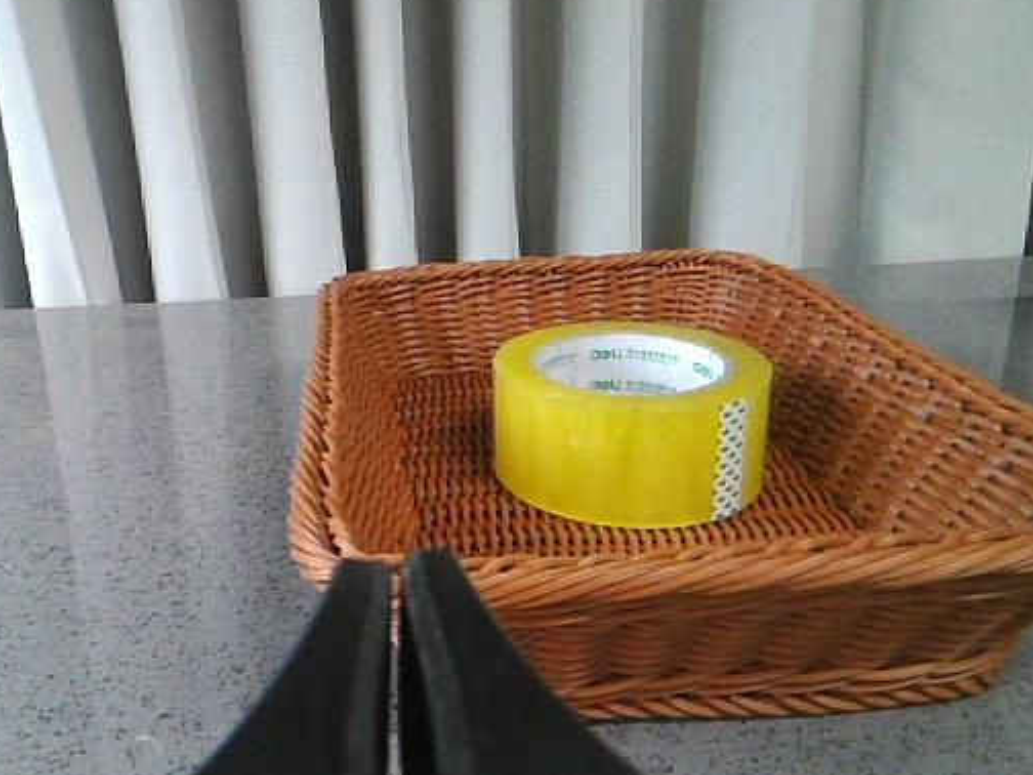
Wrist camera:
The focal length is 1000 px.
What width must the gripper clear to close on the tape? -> 4.2 in
